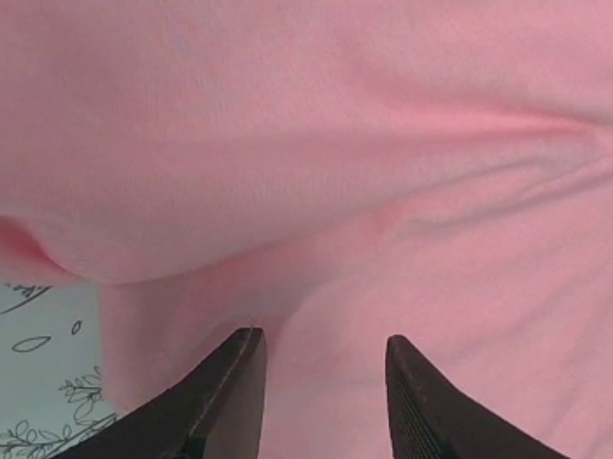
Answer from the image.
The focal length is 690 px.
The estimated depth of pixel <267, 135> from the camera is 152 millimetres.
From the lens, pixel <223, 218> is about 146 millimetres away.
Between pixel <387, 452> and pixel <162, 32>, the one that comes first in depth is pixel <162, 32>.
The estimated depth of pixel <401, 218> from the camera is 169 millimetres.
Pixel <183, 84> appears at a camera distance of 147 millimetres.
